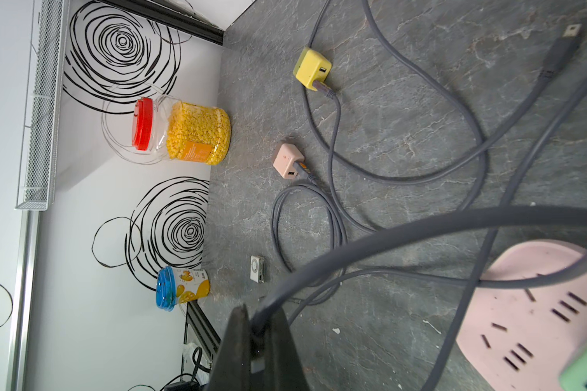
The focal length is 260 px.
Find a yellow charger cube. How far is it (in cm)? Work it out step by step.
Pixel: (313, 68)
Opposite edges: (297, 62), (326, 77)
Apparent size = √((326 − 297)² + (77 − 62)²) = 33 px
Actual size ≈ 4.7 cm
Distance = focal length × actual size / apparent size = 260 × 4.7 / 33 = 37.0 cm
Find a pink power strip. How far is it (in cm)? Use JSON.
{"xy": [525, 330], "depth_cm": 16.1}
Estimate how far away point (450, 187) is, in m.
0.228
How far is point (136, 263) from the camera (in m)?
0.700
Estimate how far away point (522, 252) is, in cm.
16.5
